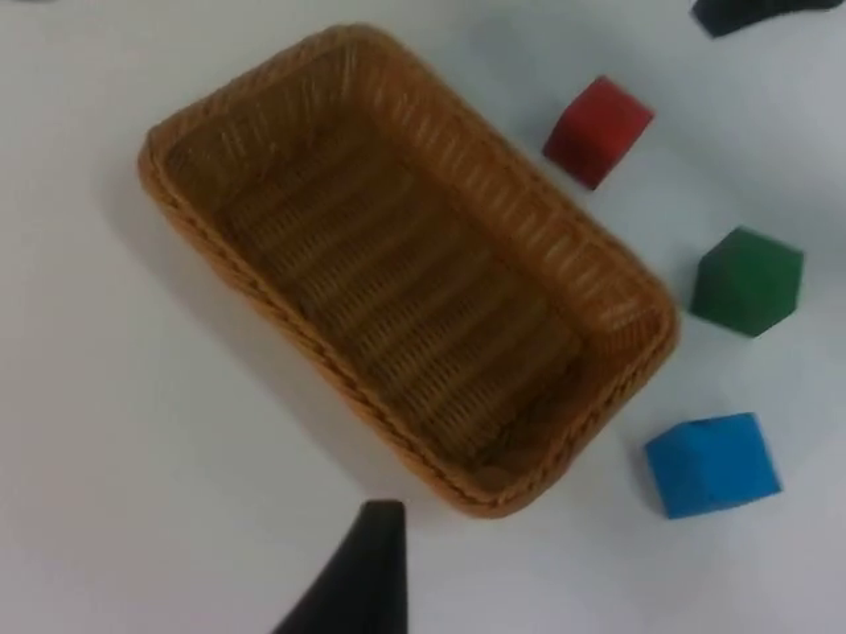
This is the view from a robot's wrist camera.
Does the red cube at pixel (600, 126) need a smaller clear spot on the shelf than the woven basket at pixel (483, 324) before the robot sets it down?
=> yes
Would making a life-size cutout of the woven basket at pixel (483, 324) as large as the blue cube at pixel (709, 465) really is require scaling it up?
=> no
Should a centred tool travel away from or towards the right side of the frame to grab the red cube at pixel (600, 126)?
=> towards
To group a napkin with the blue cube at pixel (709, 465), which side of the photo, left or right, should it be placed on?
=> right
